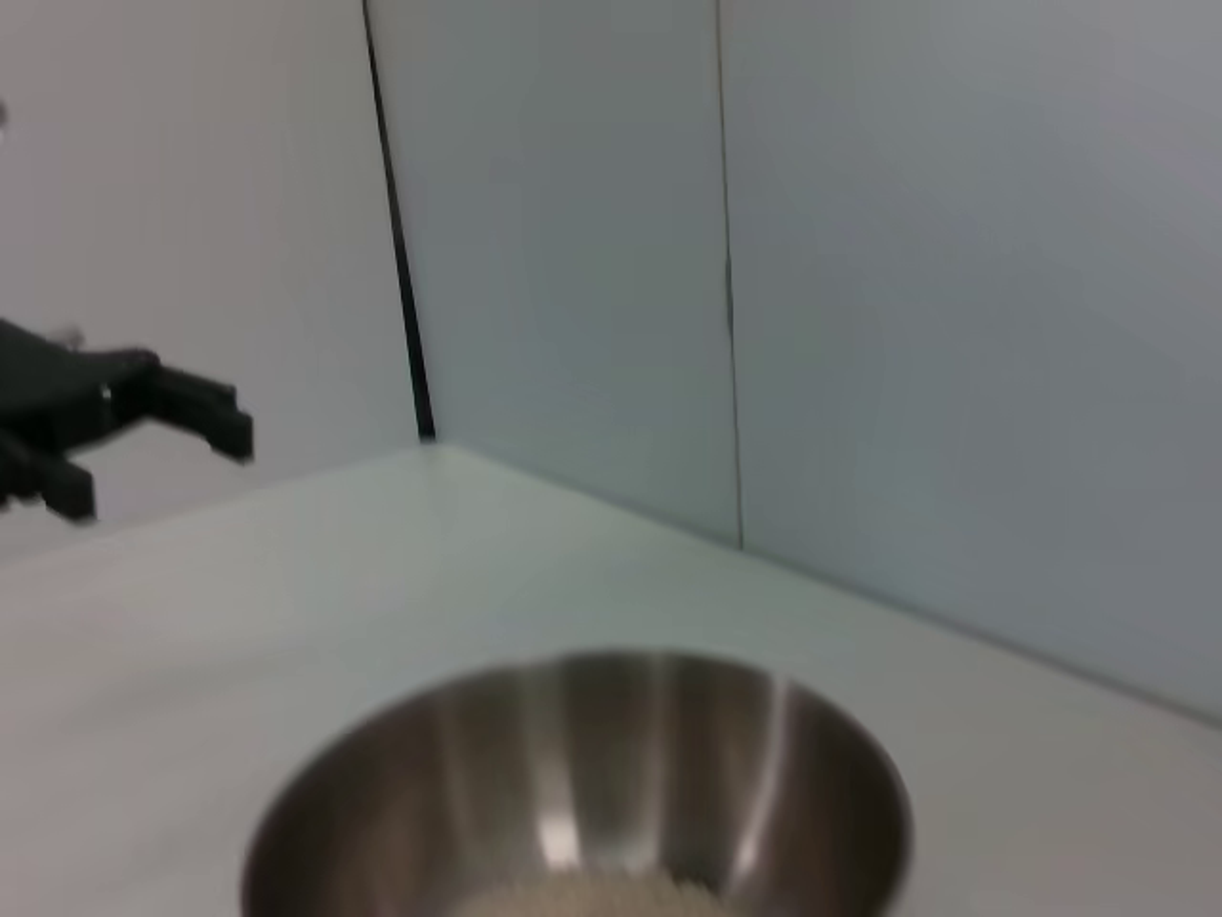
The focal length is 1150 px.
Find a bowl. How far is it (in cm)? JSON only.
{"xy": [711, 772], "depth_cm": 47.7}
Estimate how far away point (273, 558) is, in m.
0.849
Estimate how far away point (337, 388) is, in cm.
103.2
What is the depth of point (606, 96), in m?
0.777
